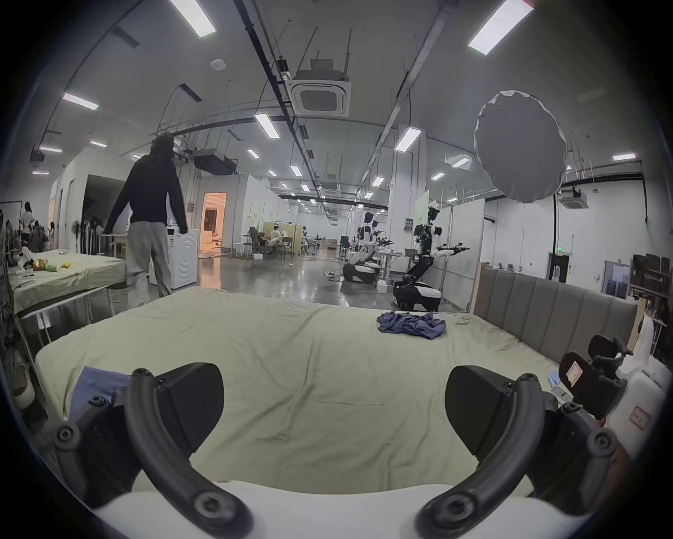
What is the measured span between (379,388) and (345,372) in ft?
0.36

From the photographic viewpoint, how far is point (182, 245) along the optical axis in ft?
7.26

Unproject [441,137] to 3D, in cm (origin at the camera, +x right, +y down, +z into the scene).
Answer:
(382.5, -487.6, 555.6)

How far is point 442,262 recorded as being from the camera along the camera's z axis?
363.2cm

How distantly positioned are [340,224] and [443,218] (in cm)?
483.9

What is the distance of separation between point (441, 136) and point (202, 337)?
8.32 m

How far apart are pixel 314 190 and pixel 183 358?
8.40 m

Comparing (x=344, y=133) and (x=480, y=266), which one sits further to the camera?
(x=344, y=133)

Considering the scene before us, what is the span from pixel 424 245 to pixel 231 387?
2.89m

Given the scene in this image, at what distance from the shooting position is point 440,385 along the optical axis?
1.554 feet

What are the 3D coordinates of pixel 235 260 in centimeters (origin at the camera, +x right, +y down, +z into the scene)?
(-311.3, -30.6, 563.5)

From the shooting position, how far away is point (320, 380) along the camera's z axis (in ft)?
1.59

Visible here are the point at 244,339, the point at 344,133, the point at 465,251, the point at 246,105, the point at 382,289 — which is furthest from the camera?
the point at 344,133

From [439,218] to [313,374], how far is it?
4.23 metres

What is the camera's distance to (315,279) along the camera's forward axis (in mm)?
4279

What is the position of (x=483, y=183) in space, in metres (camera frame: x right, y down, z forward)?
(6.681, -3.941, 6.875)

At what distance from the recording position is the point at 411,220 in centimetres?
607.3

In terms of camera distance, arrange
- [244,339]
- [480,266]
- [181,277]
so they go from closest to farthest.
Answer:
[244,339]
[480,266]
[181,277]

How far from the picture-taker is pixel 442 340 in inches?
30.91

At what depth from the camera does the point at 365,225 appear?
4.33 m

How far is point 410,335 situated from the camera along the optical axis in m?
0.84

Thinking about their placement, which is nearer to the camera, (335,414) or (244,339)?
(335,414)

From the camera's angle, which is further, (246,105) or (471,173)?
(471,173)
